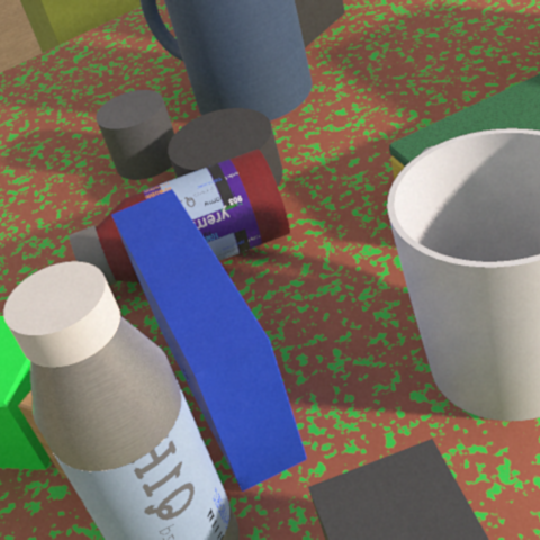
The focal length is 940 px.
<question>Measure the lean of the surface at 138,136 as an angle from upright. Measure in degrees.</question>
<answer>0 deg</answer>
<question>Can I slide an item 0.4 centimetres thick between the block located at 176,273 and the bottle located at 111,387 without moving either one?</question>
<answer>yes</answer>
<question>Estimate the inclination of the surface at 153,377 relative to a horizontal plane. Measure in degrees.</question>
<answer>70 deg</answer>
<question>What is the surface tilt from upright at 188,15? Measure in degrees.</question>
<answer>0 deg</answer>
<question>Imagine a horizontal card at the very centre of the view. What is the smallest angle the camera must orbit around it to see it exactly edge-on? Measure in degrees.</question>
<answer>40 deg</answer>
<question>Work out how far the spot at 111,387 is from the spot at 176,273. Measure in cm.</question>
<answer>9.5 centimetres</answer>
